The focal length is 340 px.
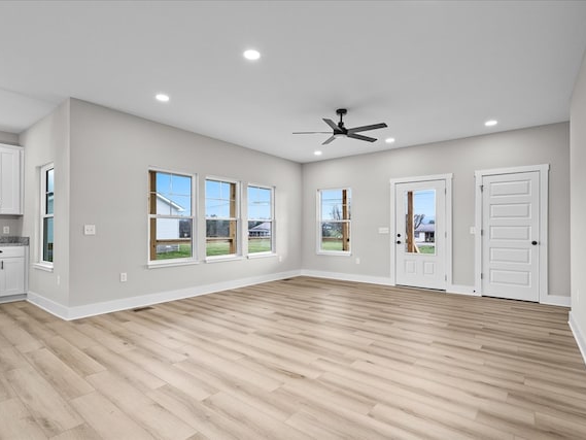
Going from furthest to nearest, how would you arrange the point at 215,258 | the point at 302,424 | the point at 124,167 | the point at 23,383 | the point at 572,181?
the point at 215,258
the point at 124,167
the point at 572,181
the point at 23,383
the point at 302,424

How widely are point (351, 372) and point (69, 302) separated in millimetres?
3656

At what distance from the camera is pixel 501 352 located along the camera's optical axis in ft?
10.5

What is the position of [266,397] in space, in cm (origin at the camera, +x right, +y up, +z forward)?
(-19, -124, 236)

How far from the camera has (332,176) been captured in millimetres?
7876

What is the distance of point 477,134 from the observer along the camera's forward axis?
5950 mm

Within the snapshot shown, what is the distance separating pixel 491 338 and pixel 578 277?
3.60 ft

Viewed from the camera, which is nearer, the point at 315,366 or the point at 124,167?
the point at 315,366

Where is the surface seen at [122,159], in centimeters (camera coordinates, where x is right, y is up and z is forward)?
(-247, 88, 487)

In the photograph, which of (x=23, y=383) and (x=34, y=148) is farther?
(x=34, y=148)

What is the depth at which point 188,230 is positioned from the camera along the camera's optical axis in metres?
5.99

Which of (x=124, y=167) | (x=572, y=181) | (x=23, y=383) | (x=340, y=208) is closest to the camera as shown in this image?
(x=23, y=383)

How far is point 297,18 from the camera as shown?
268cm

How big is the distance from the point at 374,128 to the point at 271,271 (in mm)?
4143

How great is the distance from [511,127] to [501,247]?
2.00 m

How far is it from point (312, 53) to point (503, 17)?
1572 millimetres

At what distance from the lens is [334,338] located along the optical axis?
3610 mm

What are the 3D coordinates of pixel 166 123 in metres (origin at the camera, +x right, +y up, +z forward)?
(-2.02, 1.54, 5.38)

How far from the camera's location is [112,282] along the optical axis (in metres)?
4.73

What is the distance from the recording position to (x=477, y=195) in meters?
5.97

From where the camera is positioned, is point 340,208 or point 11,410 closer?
point 11,410

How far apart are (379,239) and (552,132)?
3.41 metres

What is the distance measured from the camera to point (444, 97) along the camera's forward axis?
4.28m
